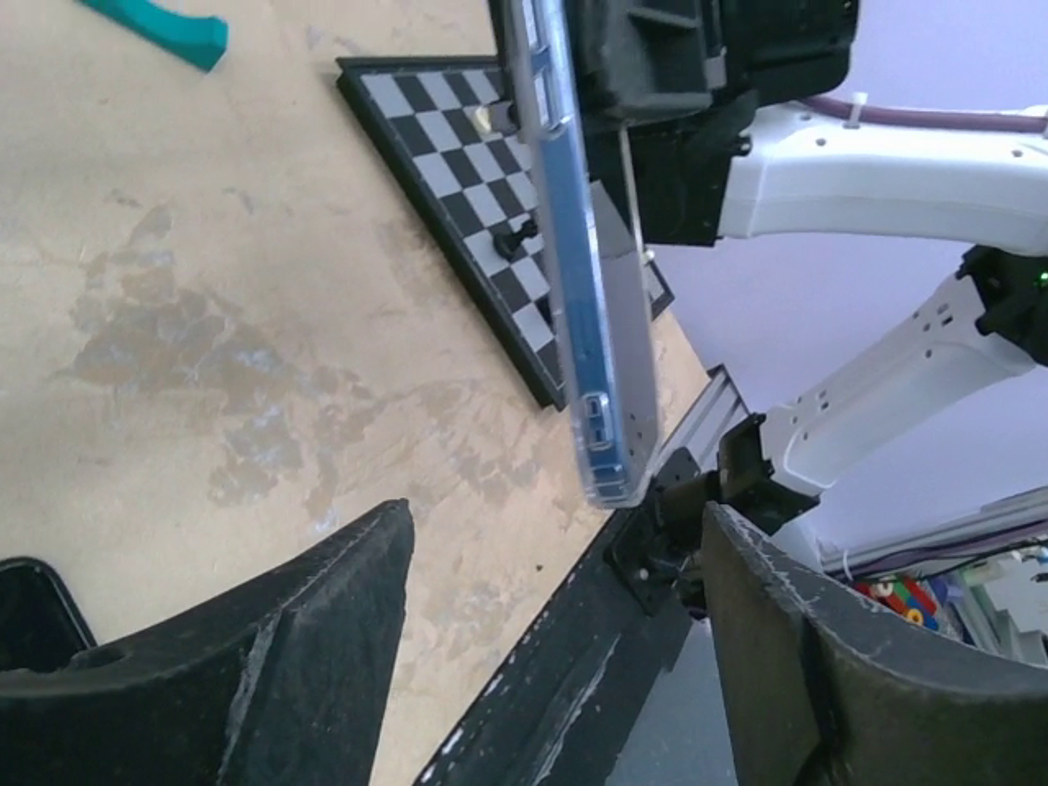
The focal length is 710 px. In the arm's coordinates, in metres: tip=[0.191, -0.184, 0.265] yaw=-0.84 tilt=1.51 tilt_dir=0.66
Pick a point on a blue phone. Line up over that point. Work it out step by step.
Blue phone: at (600, 303)
Going straight down, the gripper lands at: (555, 514)
Gap right in the image ≈ -0.023 m, ignoring height (the point only appears right of the landing spot because of the viewpoint)
Gap up in the image ≈ 0.024 m
Image right, in the arm's axes = (cos(yaw), sin(yaw)) = (cos(-0.84), sin(-0.84)) = (0.667, -0.745)
Image up, in the arm's axes = (-sin(yaw), cos(yaw)) = (0.745, 0.667)
Move = gap right × image right + gap up × image up = -0.023 × (0.667, -0.745) + 0.024 × (0.745, 0.667) = (0.003, 0.033) m
Target = tip + move = (0.191, -0.184) + (0.003, 0.033) = (0.194, -0.151) m
Distance to move = √(0.003² + 0.033²) = 0.033 m
Lined up already (within 0.02 m)? 0.033 ≥ 0.02, so no
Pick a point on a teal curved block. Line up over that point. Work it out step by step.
Teal curved block: at (190, 36)
Going straight down, the gripper lands at: (555, 514)
Gap right in the image ≈ -0.097 m
Gap up in the image ≈ 0.366 m
Image right, in the arm's axes = (cos(yaw), sin(yaw)) = (cos(-0.84), sin(-0.84)) = (0.667, -0.745)
Image up, in the arm's axes = (-sin(yaw), cos(yaw)) = (0.745, 0.667)
Move = gap right × image right + gap up × image up = -0.097 × (0.667, -0.745) + 0.366 × (0.745, 0.667) = (0.208, 0.316) m
Target = tip + move = (0.191, -0.184) + (0.208, 0.316) = (0.399, 0.132) m
Distance to move = √(0.208² + 0.316²) = 0.378 m
Lined up already (within 0.02 m)? 0.378 ≥ 0.02, so no
